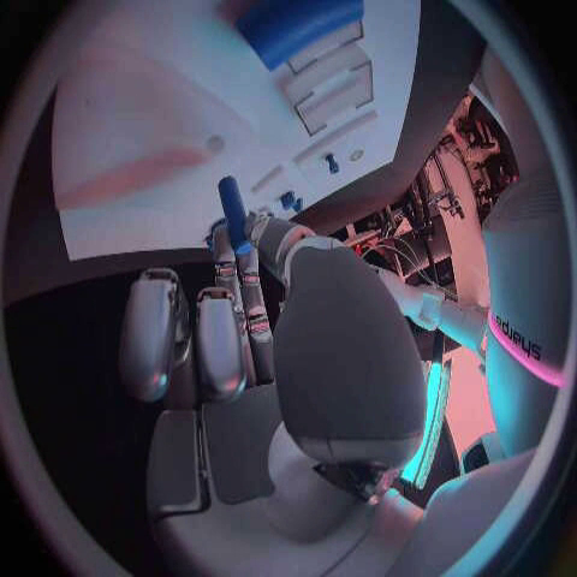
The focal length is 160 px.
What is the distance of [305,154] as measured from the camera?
0.173m

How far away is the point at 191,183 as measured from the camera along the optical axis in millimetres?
140

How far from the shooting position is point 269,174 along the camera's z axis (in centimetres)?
18.8

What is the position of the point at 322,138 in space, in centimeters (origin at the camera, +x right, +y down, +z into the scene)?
(4.6, -14.1, 15.6)

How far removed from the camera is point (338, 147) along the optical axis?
0.167 m

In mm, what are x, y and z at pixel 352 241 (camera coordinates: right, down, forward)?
(684, -376, 1494)

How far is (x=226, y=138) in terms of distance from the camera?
11.4cm

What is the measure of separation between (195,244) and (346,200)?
369 millimetres

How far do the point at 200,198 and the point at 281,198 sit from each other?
125 mm

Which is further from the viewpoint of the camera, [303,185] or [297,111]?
[303,185]

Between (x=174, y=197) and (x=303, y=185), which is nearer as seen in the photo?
(x=174, y=197)

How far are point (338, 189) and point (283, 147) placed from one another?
0.198 m

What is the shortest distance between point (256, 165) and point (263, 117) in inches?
2.23

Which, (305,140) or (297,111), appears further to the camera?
(305,140)

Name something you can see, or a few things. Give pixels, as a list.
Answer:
- small blue peg (231, 213)

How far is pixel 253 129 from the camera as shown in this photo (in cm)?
11.7

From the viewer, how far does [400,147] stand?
203 millimetres

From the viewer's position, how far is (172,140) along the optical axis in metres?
0.087
